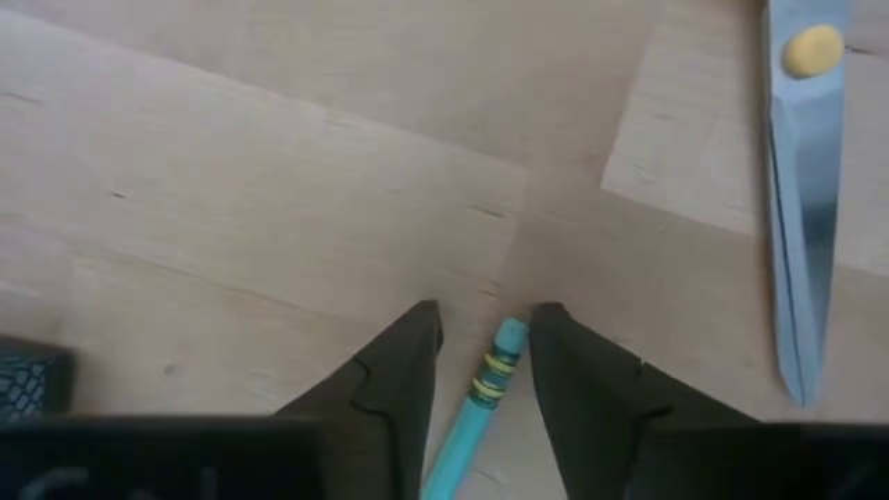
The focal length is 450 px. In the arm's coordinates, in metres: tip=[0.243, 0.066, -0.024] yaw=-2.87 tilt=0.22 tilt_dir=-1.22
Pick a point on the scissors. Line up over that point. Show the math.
Scissors: pixel (807, 22)
Spot straight below the gripper: (489, 329)
Offset right in the picture ≈ 0.057 m
Offset up in the picture ≈ 0.064 m
Picture right, in the arm's axes = (cos(yaw), sin(yaw)) = (cos(-2.87), sin(-2.87)) = (-0.963, -0.268)
Picture up, in the arm's axes = (-sin(yaw), cos(yaw)) = (0.268, -0.963)
Move = offset right × picture right + offset up × picture up = 0.057 × (-0.963, -0.268) + 0.064 × (0.268, -0.963) = (-0.038, -0.077) m
New position = tip + move = (0.243, 0.066) + (-0.038, -0.077) = (0.205, -0.011) m
Length of the move = √((-0.038)² + (-0.077)²) = 0.086 m
Lined up before moving (within 0.02 m)? 0.086 ≥ 0.02, so no
